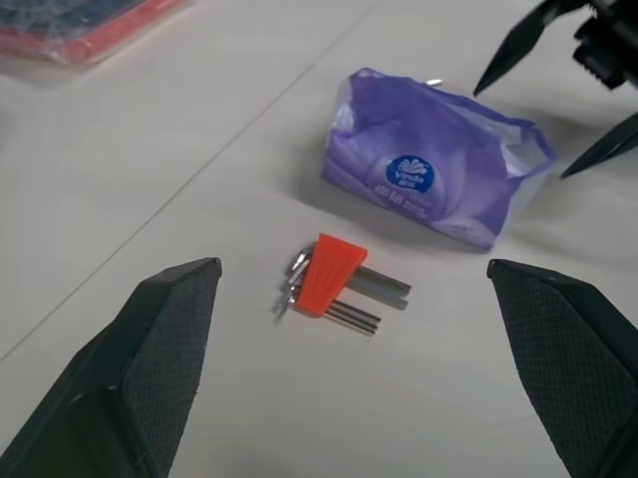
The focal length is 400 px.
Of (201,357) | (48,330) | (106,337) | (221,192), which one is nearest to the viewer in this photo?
(106,337)

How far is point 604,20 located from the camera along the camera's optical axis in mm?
230

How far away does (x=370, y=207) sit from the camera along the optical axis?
258 millimetres

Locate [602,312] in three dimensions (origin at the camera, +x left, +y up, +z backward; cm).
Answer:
(-4.9, -1.2, -6.8)

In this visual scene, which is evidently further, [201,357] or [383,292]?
[383,292]

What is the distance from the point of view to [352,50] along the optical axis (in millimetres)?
394

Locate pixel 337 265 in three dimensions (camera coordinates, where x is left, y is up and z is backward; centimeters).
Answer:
(-1.0, -1.4, -22.1)

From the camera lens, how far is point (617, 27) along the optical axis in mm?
226

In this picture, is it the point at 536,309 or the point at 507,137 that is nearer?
the point at 536,309

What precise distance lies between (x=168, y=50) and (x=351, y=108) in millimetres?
243

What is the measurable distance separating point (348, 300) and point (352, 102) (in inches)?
5.04

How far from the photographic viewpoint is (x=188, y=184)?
26.8 centimetres

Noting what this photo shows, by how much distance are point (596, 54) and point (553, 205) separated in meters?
0.094

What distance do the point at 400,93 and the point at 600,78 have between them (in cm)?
12.8

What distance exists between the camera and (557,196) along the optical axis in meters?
0.263

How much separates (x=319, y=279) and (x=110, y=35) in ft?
1.089

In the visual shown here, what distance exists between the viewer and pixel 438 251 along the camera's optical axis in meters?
0.235

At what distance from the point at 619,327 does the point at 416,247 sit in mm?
173

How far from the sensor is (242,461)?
0.491 ft

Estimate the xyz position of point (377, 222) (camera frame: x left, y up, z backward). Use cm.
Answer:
(-3.6, 1.1, -24.9)

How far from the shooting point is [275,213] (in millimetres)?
252

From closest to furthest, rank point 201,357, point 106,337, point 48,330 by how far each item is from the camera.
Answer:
point 106,337
point 201,357
point 48,330

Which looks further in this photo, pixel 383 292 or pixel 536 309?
pixel 383 292
